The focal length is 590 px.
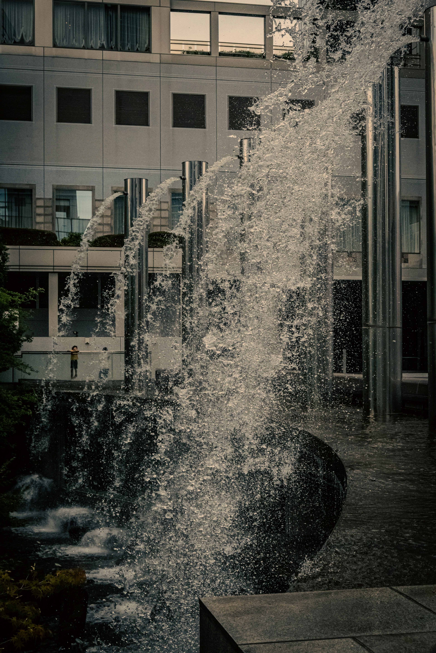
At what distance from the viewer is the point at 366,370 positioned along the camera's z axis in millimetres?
8594

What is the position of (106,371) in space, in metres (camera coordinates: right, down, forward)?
(-2.90, 1.18, 15.27)

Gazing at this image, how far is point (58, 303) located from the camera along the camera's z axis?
24.0 m

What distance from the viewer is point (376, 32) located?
876cm

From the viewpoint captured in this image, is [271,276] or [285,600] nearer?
[285,600]

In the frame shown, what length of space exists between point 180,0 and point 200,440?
2254cm

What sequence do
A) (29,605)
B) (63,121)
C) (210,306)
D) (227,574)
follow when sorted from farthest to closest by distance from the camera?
(63,121), (210,306), (29,605), (227,574)

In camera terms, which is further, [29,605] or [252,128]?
[252,128]

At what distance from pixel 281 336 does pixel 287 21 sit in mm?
17022

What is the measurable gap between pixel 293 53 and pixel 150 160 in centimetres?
728

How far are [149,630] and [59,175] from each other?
2215 cm

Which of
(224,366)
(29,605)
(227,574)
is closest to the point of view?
(227,574)

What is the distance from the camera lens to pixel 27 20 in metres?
23.9

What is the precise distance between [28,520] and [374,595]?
10.5 m

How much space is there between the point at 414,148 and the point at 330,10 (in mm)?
6834

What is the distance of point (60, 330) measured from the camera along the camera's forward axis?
23.6m

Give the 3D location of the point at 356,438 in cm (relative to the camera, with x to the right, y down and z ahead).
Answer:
(147, 119, 626)

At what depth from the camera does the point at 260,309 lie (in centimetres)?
969

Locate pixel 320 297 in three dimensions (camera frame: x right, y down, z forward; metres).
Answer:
(1.97, -0.55, 11.28)

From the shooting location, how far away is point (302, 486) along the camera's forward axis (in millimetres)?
5648

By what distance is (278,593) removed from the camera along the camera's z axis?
7.92 feet

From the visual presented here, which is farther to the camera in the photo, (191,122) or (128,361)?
(191,122)

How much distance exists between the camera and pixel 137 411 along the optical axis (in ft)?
37.4
